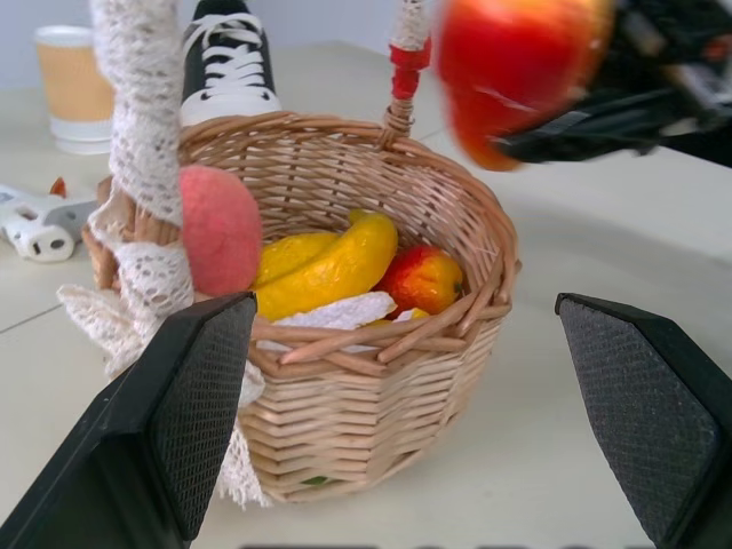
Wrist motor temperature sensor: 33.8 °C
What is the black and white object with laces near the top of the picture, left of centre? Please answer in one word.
Shoe

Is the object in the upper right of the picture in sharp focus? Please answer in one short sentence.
No, the object in the upper right appears blurred.

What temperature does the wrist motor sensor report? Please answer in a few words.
33.8 °C

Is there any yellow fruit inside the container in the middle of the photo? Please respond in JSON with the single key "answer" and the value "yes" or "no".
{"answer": "yes"}

Which object lies further away from the lens, the peach at (220, 227) or the small red-yellow fruit at (423, 278)?
The more distant is the small red-yellow fruit.

